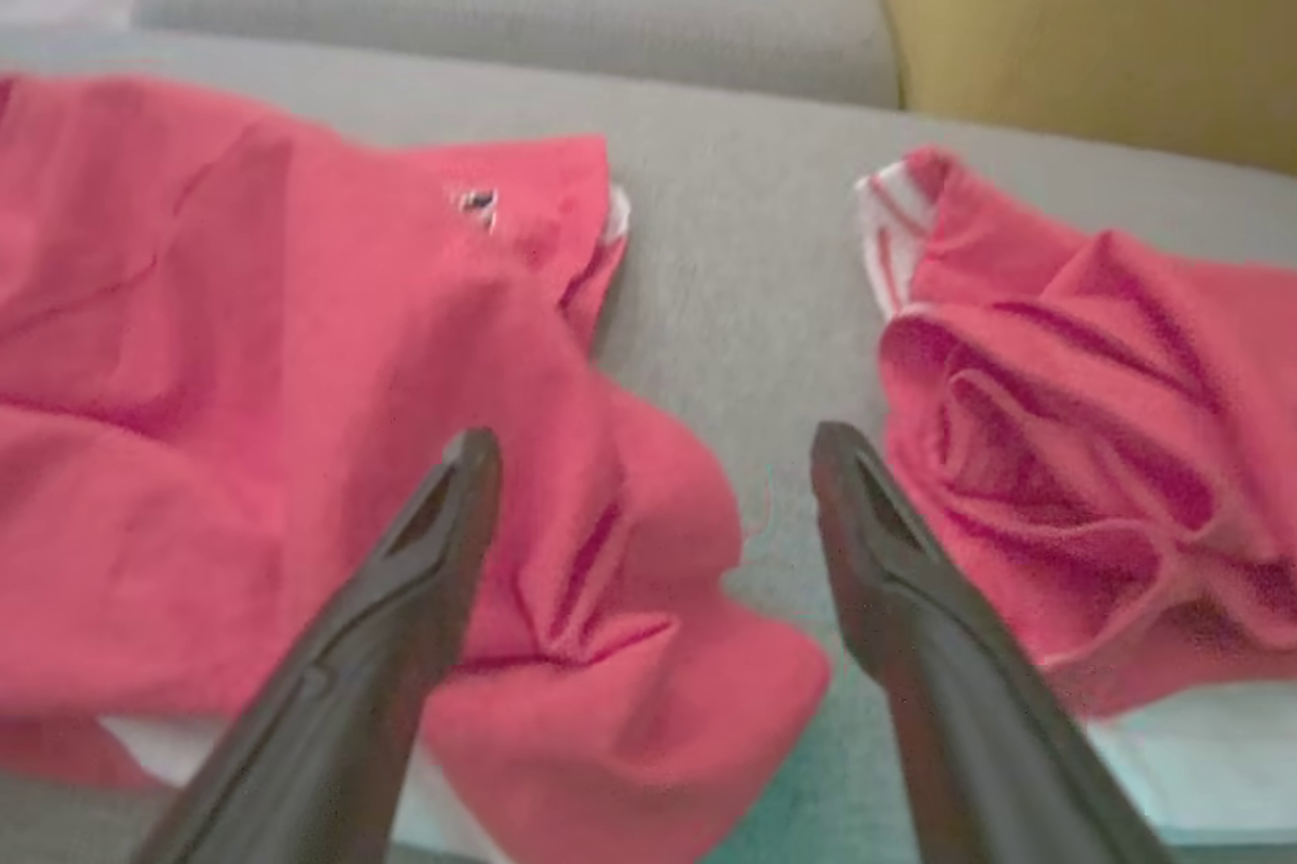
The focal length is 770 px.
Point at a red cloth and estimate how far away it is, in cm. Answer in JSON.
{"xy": [82, 331], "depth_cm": 16.2}
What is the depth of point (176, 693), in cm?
11.8
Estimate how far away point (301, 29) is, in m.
0.508
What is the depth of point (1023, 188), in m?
0.314
